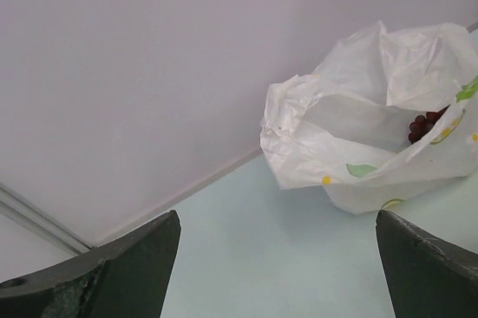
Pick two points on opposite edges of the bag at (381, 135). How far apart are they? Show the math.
Real size ≈ 28.8 cm
Edges: (348, 37), (404, 199)
Size in the image = √((404 − 348)² + (199 − 37)²) = 171 px
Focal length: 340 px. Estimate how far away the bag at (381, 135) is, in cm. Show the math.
Distance from the camera = focal length × real size / size in the image = 340 × 28.8 / 171 = 57.3 cm
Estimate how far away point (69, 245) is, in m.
0.73
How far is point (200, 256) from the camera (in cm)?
65.1
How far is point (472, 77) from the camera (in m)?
0.43
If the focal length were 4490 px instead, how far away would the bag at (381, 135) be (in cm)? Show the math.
Distance from the camera = focal length × real size / size in the image = 4490 × 28.8 / 171 = 756.2 cm
